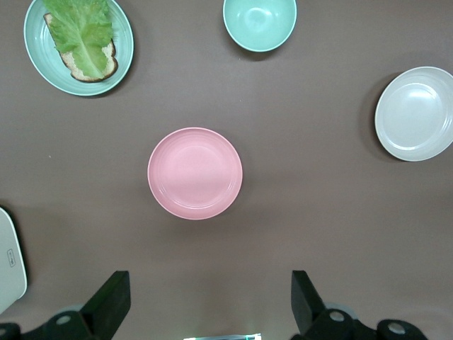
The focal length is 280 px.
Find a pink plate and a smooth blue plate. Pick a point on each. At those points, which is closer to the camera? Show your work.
Pink plate: at (194, 166), depth ≈ 59.6 cm
Smooth blue plate: at (260, 25), depth ≈ 53.5 cm
Compare the depths: 53.5 < 59.6
Closer: smooth blue plate
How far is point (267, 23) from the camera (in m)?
0.533
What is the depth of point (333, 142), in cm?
60.0
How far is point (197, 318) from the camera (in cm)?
67.2
